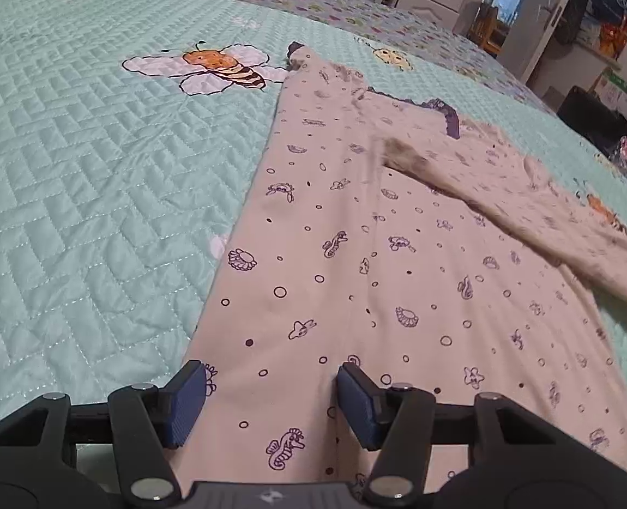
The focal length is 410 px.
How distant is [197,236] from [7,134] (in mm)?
164

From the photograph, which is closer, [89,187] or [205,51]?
[89,187]

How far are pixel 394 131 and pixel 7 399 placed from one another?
35.3 centimetres

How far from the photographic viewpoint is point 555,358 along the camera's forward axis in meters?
0.212

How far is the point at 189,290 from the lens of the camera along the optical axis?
0.571 feet

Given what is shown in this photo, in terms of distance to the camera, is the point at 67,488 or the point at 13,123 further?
the point at 13,123

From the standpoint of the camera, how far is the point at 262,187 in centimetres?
23.4

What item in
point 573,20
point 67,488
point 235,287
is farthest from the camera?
point 573,20

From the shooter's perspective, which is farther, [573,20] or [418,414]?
[573,20]

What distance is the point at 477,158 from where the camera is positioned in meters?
0.402

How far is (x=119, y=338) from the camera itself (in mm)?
146

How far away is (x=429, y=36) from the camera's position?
1.053m

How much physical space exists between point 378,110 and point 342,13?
0.598 meters

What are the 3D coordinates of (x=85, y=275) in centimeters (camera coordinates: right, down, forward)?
(-10.1, 0.9, 16.0)

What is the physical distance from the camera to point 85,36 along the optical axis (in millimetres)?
361

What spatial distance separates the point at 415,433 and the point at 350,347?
90mm

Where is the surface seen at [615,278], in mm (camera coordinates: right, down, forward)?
(290, 19, 307)

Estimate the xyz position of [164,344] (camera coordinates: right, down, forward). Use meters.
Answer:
(-0.059, 0.036, 0.152)

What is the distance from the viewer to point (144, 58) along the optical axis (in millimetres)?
345

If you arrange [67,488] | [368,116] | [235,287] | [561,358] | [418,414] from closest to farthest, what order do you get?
[67,488]
[418,414]
[235,287]
[561,358]
[368,116]

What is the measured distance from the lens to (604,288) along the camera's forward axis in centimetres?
30.7

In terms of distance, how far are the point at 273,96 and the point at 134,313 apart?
262mm

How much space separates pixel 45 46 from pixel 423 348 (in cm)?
44.6
